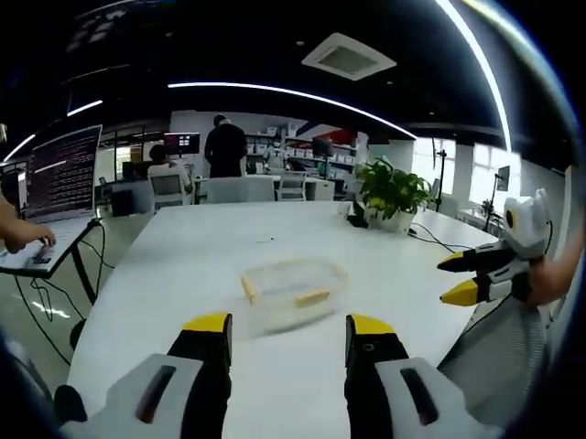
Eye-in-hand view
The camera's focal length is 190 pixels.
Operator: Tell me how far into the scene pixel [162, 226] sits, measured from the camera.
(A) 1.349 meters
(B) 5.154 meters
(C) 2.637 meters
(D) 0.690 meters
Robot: (D)
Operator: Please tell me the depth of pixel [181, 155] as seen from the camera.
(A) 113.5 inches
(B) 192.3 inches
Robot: (A)
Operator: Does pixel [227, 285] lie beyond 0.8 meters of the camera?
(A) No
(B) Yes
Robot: (A)
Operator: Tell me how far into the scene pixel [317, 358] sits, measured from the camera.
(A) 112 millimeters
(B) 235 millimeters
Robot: (B)
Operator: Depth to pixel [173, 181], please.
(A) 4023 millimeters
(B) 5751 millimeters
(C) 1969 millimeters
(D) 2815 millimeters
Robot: (C)
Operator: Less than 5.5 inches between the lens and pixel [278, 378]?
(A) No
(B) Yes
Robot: (A)
